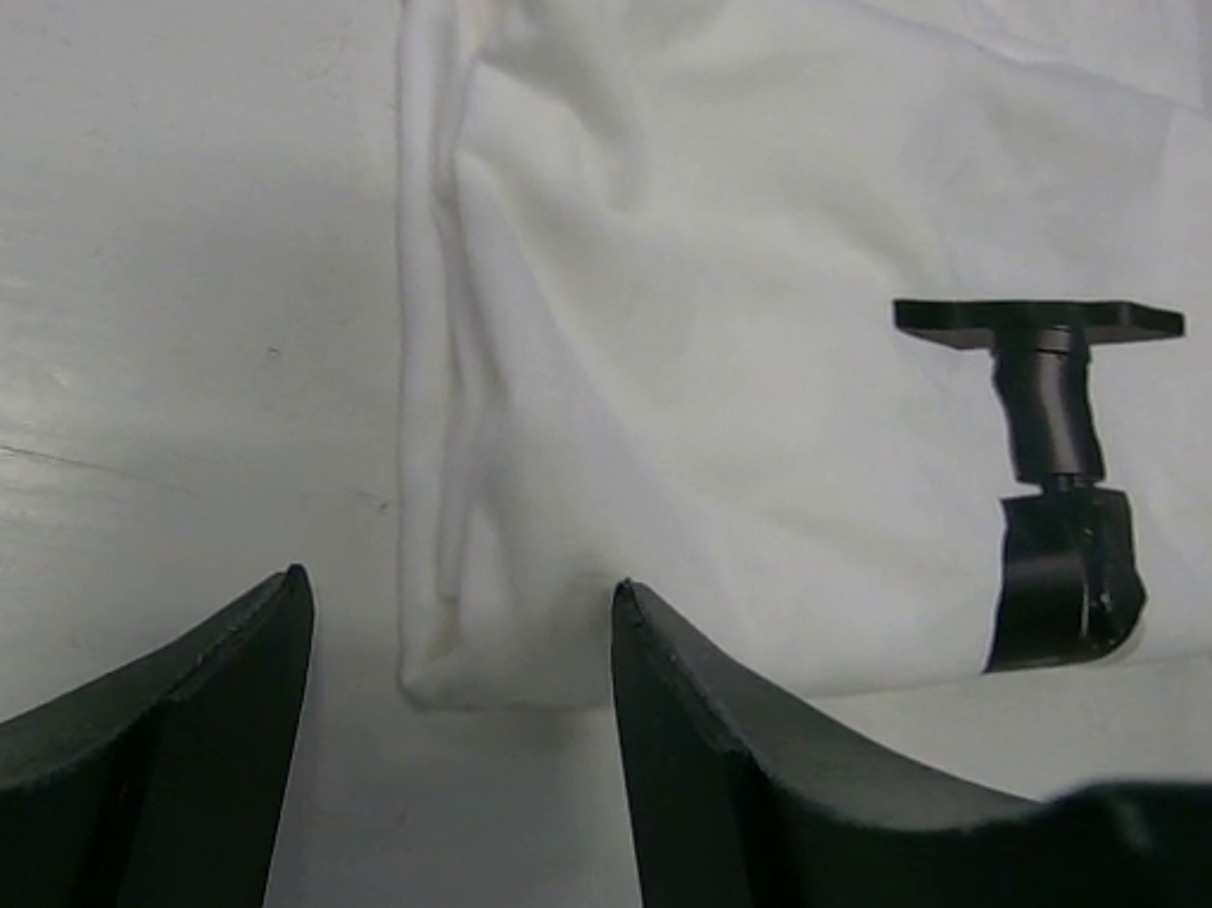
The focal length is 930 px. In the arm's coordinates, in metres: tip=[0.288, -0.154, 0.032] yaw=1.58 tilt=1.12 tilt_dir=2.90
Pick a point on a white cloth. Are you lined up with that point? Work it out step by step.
White cloth: at (707, 136)
Going straight down, the gripper lands at: (417, 603)
Error right in the image ≈ 0.041 m
Error up in the image ≈ 0.085 m
Image right, in the arm's axes = (cos(yaw), sin(yaw)) = (cos(1.58), sin(1.58)) = (-0.009, 1.000)
Image up, in the arm's axes = (-sin(yaw), cos(yaw)) = (-1.000, -0.009)
Move = error right · image right + error up · image up = 0.041 · (-0.009, 1.000) + 0.085 · (-1.000, -0.009) = (-0.085, 0.040) m
New position = tip + move = (0.288, -0.154) + (-0.085, 0.040) = (0.203, -0.114) m
Distance to move = √((-0.085)² + 0.040²) = 0.094 m
Lined up (within 0.02 m)? 0.094 ≥ 0.02, so no
